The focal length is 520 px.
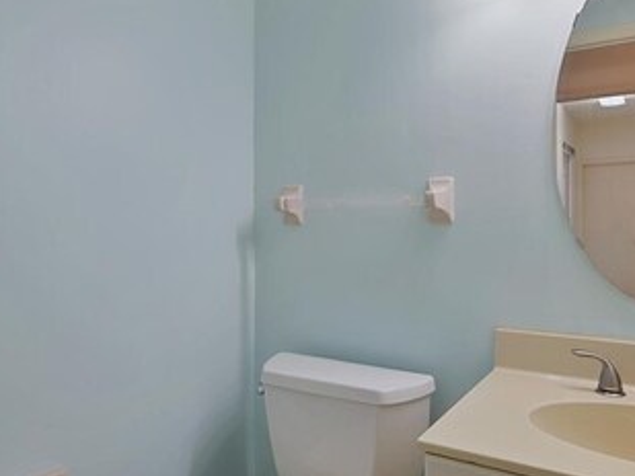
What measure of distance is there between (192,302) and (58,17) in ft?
2.75

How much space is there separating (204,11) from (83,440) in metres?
1.27

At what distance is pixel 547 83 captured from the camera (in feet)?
4.30

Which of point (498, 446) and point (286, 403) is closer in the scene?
point (498, 446)

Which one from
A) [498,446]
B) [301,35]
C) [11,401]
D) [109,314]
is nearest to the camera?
[498,446]

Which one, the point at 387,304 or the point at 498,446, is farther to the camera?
the point at 387,304

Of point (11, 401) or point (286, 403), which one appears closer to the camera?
point (11, 401)

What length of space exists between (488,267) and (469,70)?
21.2 inches

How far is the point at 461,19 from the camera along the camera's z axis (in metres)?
1.42

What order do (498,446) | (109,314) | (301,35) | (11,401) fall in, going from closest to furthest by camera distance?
(498,446)
(11,401)
(109,314)
(301,35)

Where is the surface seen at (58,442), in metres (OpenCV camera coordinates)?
(-0.60, 0.48, 1.21)

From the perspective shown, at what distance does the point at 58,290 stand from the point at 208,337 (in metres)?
0.54

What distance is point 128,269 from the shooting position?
138cm

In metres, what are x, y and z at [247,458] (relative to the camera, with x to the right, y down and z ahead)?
(-0.25, 0.77, 1.83)

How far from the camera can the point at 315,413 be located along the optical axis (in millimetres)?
1426

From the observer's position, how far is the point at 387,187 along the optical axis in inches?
61.2

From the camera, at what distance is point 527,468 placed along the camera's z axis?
85cm

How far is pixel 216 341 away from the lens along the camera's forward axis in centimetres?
168

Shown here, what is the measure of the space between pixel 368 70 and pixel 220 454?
1.31 m

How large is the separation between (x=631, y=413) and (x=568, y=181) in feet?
1.79

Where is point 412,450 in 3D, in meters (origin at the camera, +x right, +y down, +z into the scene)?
(0.25, 0.57, 1.42)

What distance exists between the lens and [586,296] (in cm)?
129

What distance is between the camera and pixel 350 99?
161cm
